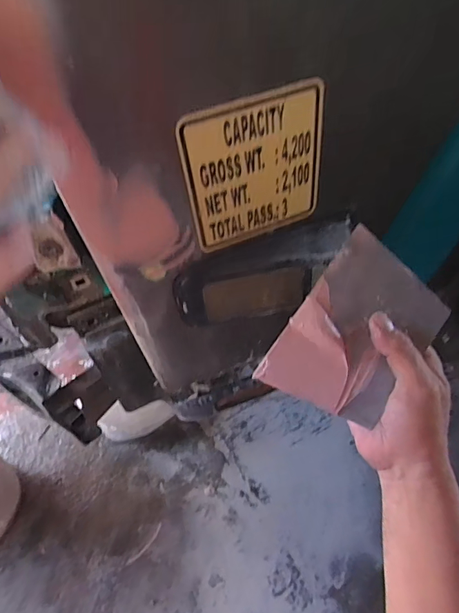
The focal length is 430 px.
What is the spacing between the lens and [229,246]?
0.437m

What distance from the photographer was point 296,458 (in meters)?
0.980

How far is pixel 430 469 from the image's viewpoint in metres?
0.295

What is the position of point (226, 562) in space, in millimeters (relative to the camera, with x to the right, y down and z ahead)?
(-6, 539, 847)

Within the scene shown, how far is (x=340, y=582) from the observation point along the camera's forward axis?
79.9 cm

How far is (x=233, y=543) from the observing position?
2.865ft

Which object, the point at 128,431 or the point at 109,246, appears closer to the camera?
the point at 109,246

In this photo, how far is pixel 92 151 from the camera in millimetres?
328

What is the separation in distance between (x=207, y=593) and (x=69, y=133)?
0.855 m

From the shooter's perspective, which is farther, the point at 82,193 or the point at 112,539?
the point at 112,539

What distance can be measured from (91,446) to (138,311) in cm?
76.1

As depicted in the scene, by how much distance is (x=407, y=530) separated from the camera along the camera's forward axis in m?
0.305

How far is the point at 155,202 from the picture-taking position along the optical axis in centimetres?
37.3

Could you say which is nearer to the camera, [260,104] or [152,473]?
[260,104]

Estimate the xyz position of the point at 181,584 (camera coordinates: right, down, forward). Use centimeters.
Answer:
(-9.9, 57.0, 82.8)

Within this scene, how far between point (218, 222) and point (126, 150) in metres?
0.106

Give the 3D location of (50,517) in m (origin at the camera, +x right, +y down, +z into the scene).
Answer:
(-0.406, 0.483, 0.963)

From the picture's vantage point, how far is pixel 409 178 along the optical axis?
494mm

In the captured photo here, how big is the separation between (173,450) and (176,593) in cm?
31.9

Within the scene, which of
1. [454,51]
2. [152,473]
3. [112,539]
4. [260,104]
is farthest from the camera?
[152,473]

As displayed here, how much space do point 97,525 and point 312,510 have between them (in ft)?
1.579

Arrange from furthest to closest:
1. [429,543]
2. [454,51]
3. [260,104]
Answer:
[454,51] → [260,104] → [429,543]

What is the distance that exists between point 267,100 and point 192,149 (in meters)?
0.069
